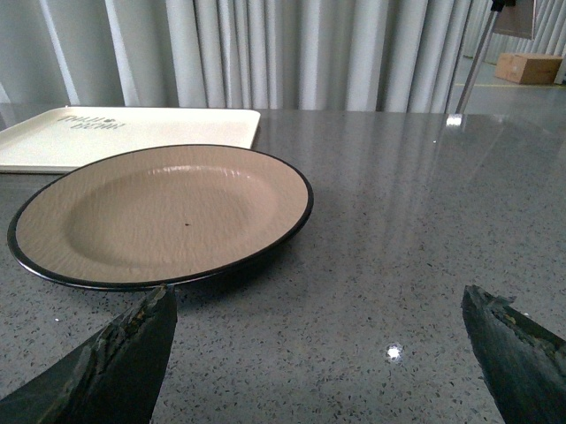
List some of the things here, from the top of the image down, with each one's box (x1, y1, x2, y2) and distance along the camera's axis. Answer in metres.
gray curtain: [0, 0, 470, 112], 0.678 m
cream cutting board: [0, 107, 260, 173], 0.534 m
brown plate with black rim: [8, 145, 313, 291], 0.306 m

